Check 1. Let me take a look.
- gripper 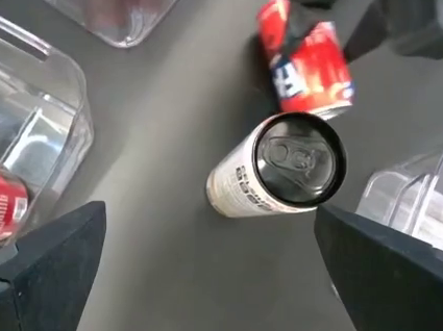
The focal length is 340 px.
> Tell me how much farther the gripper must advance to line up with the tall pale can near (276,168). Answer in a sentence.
Only counting the approach direction, the tall pale can near (276,168) is forward of the fingertip plane by 3.0 inches.
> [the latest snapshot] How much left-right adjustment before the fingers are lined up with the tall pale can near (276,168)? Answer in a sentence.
To be in line with the tall pale can near (276,168), the fingertips should slide 1.7 inches to the right.
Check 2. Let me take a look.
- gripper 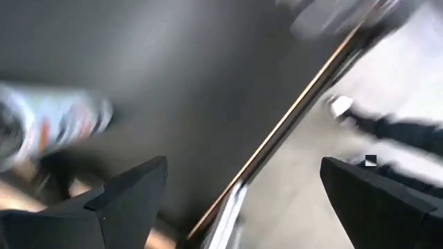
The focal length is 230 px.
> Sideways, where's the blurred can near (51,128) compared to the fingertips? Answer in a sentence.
Relative to the jaws, the side-to-side position of the blurred can near (51,128) is 6.1 inches to the left.
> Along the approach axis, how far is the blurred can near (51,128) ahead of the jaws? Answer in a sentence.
Counting only the direction the gripper points, the blurred can near (51,128) is ahead of the jaw tips by 3.0 inches.
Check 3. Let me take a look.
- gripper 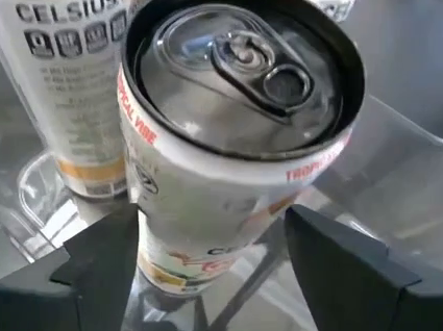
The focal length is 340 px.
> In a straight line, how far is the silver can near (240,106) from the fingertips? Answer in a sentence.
The separation between the fingertips and the silver can near (240,106) measures 1.9 inches.
